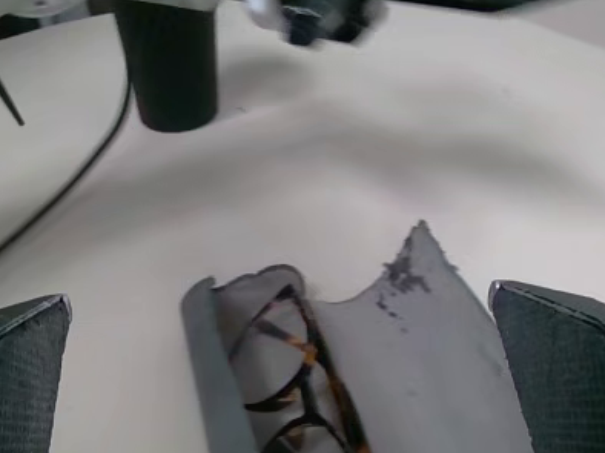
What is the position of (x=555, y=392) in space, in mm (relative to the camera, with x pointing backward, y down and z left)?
(-87, 23, -35)

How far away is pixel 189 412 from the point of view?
0.792ft

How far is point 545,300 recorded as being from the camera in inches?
3.61

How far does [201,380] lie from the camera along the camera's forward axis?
0.826ft

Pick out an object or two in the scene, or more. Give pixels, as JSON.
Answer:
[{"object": "glasses", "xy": [327, 447]}]

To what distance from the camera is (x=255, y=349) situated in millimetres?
267

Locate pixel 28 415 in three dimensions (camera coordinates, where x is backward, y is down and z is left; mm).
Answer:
(-75, 25, 36)

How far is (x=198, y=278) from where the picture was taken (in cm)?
30.6

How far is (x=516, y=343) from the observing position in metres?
0.098

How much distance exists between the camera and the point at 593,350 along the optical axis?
79mm

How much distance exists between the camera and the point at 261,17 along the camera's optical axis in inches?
9.76
